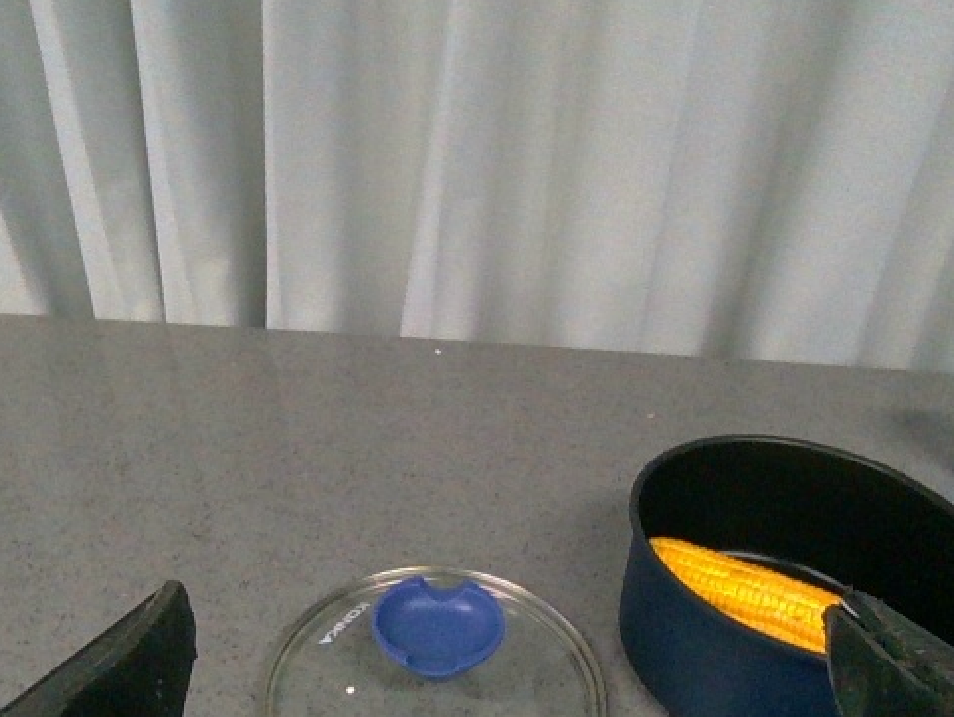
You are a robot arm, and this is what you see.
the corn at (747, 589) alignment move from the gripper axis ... right: 14.1 centimetres, down: 17.3 centimetres
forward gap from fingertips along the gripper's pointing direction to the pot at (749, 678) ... 16.4 centimetres
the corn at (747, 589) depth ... 37.0 centimetres
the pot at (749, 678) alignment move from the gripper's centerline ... right: 12.7 centimetres, down: 18.2 centimetres
